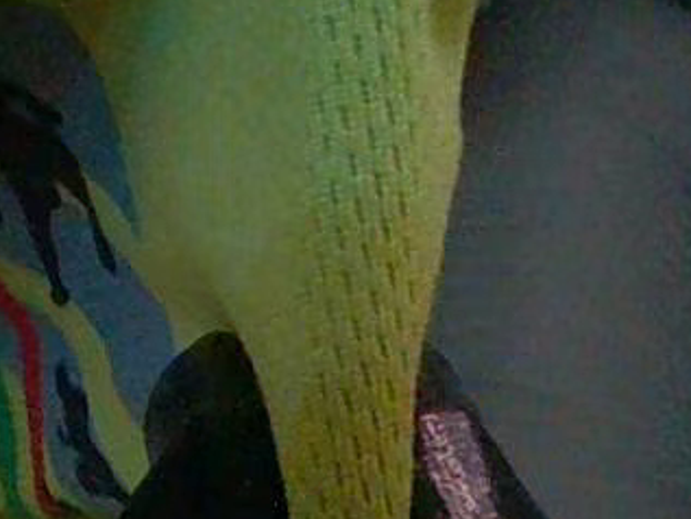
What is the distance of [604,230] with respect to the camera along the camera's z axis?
578 mm

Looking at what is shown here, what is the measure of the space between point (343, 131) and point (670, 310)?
0.540 meters

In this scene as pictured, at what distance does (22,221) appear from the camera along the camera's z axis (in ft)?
0.421

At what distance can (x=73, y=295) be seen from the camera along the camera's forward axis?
0.132 meters

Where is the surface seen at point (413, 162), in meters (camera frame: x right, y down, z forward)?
(0.004, -0.007, 0.062)

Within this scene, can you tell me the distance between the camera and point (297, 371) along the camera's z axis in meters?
0.062

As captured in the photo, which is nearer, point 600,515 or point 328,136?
point 328,136

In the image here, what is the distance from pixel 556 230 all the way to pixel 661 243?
0.068 meters

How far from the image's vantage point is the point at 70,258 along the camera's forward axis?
0.420 ft

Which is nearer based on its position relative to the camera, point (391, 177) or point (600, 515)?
point (391, 177)

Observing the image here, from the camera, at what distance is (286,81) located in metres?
0.063

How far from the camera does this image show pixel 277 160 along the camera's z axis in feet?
0.208

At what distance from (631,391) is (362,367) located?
49.2cm

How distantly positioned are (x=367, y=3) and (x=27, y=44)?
0.058 meters

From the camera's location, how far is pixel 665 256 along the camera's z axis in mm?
581

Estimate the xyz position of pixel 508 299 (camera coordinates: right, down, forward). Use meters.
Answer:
(0.098, 0.025, 0.547)

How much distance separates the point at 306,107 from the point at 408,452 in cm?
2.5

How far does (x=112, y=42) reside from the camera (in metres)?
0.094

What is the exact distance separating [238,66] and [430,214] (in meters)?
0.020

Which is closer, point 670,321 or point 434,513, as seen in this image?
point 434,513

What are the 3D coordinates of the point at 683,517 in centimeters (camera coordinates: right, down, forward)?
(18.5, 14.3, 49.8)
